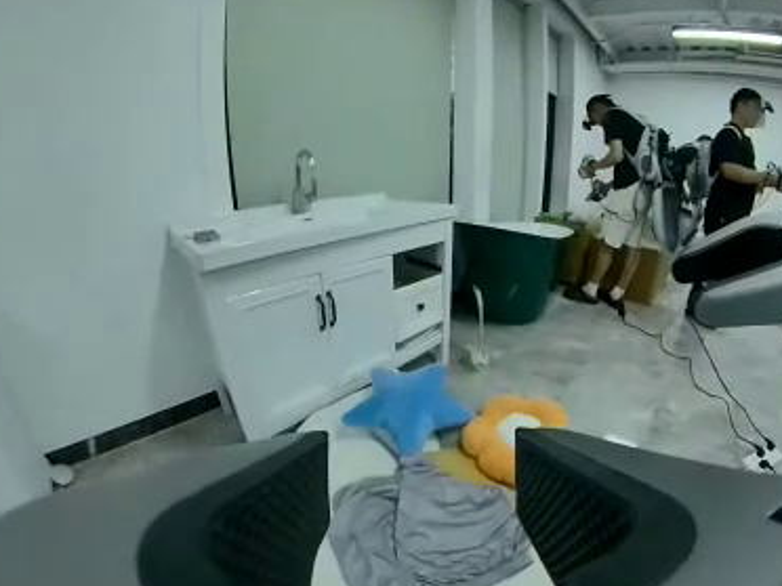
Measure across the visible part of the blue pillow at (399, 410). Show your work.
Physical size: about 24.9 cm
Edges: (372, 429), (445, 379)
Apparent size = sqrt((445 - 372)^2 + (429 - 379)^2) = 88 px
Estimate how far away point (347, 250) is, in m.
0.952
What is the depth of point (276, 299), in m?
0.821
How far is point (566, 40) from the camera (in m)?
2.805
